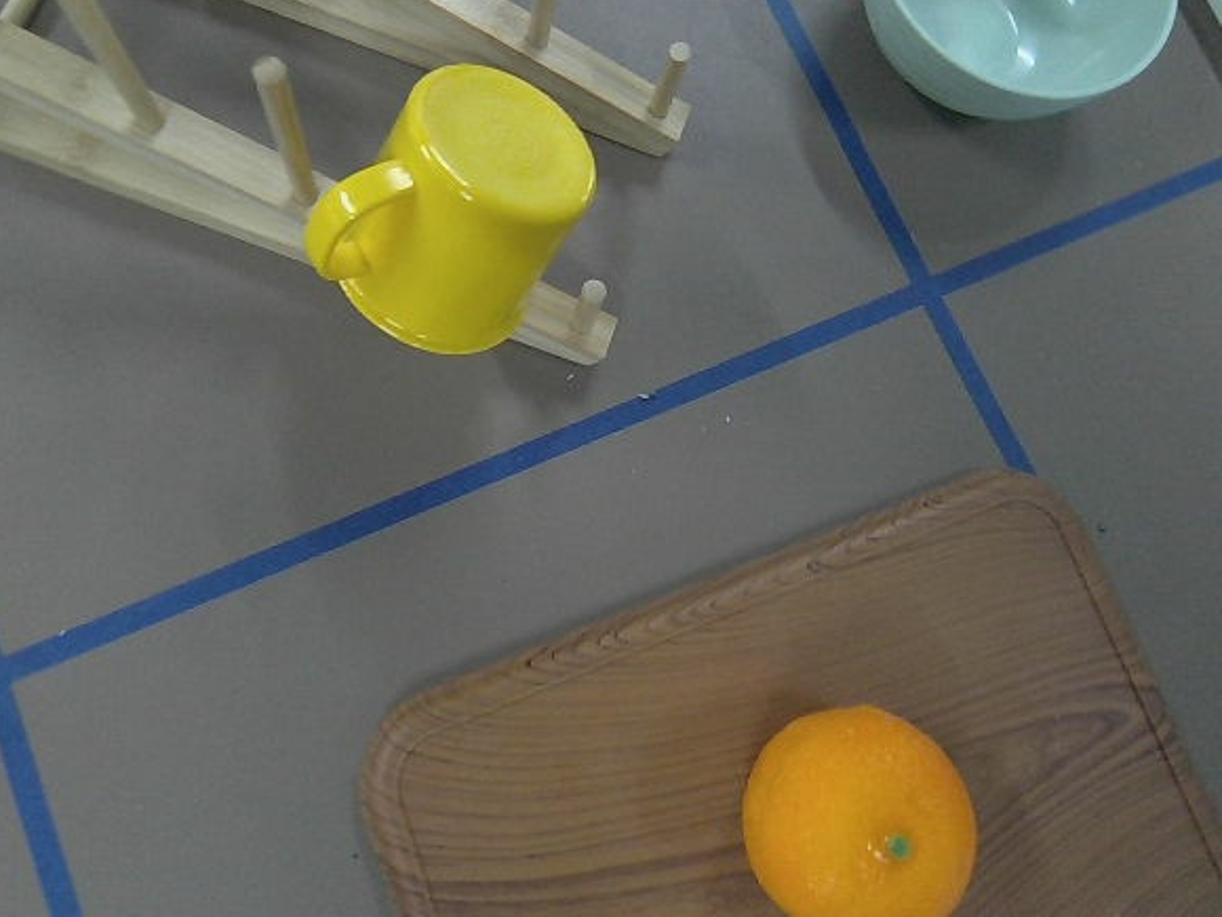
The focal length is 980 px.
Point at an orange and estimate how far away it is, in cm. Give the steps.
Position in the image: (858, 812)
Endpoints: (742, 811), (972, 811)
Apparent size = 972 - 742 = 230 px
True size ≈ 7.3 cm
Depth = focal length · true size / apparent size = 980 · 7.3 / 230 = 31.1 cm
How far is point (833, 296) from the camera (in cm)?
41.6
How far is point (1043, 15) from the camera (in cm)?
43.5
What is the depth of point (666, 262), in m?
0.41
